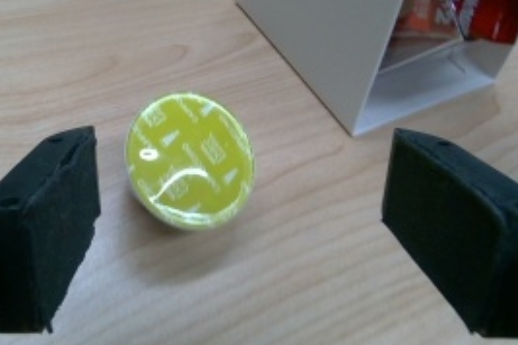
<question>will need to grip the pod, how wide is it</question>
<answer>1.9 inches</answer>
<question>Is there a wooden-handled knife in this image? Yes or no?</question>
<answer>no</answer>
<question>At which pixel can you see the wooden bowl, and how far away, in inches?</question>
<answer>not visible</answer>
